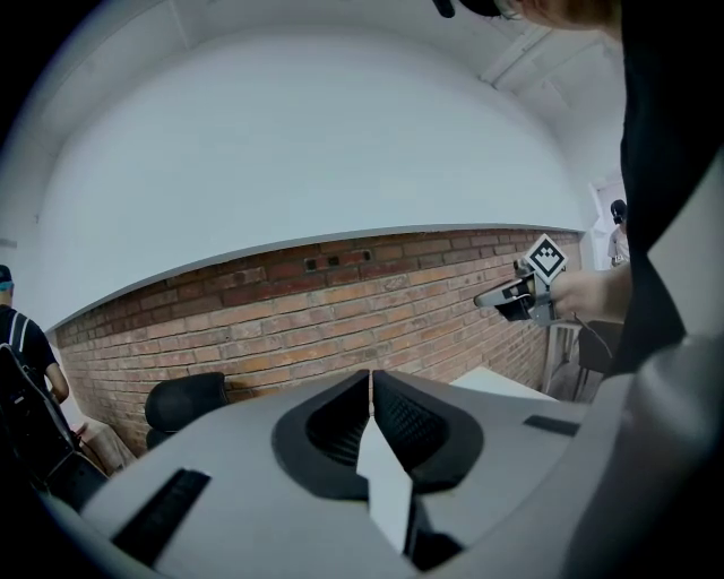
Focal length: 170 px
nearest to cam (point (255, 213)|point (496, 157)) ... Point (255, 213).
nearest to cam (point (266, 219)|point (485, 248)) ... Point (266, 219).
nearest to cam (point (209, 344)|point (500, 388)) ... Point (209, 344).
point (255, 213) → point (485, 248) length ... 980 mm.
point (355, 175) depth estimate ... 441 mm.
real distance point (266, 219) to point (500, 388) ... 1051 mm.
